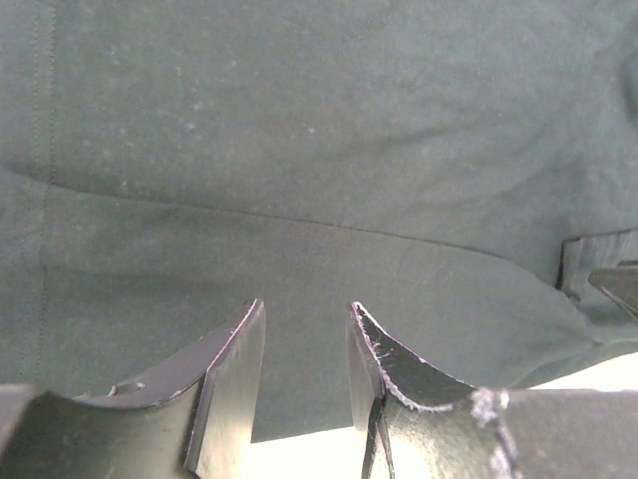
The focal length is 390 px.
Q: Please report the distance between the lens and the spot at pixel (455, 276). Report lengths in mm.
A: 292
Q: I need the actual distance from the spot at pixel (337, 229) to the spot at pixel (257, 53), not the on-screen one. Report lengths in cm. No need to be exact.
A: 11
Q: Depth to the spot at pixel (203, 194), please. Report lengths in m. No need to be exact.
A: 0.20
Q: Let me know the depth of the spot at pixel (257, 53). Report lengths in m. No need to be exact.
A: 0.20
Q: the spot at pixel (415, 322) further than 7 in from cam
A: Yes
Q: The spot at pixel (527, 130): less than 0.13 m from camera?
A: No
